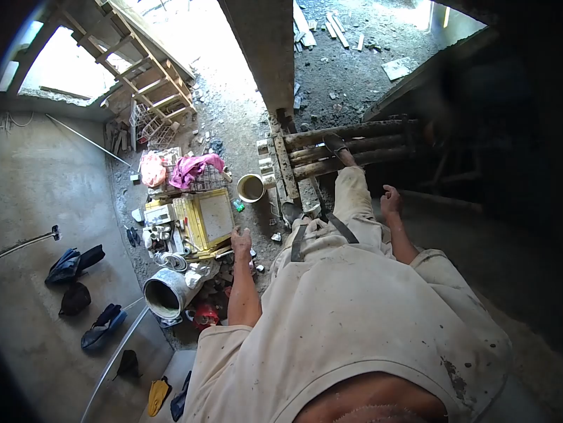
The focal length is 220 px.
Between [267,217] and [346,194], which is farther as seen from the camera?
[267,217]

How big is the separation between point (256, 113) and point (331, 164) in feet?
6.048

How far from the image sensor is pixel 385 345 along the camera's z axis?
0.546 feet

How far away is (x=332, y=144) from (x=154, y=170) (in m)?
1.944

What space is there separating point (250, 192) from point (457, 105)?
93.18 inches

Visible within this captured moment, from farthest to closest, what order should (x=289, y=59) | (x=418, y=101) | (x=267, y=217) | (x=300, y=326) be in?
(x=267, y=217) > (x=418, y=101) > (x=289, y=59) > (x=300, y=326)

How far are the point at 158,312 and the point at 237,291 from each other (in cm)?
264.7

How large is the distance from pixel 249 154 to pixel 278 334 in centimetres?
275.5

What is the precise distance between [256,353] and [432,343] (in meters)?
0.200

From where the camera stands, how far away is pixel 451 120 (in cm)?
117.1

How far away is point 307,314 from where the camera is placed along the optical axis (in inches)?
10.18

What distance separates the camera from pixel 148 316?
277.1 centimetres

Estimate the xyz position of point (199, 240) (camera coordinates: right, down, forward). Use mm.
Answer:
(-943, 327, 2344)

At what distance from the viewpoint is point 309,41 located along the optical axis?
2.568 metres

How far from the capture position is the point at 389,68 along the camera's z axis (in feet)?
8.279

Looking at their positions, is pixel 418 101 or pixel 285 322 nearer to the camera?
pixel 285 322

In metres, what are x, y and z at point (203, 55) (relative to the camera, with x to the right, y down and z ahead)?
(-1.316, -2.476, 2.640)

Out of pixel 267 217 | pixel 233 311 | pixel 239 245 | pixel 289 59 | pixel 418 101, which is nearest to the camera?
pixel 233 311

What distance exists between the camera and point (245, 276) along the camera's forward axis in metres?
0.518

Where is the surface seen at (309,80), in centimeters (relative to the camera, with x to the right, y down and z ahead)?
(36.2, -187.3, 266.0)

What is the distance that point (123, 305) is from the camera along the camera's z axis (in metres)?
2.412

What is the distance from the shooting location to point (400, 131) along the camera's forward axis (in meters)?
1.245

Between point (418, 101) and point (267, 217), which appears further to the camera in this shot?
point (267, 217)
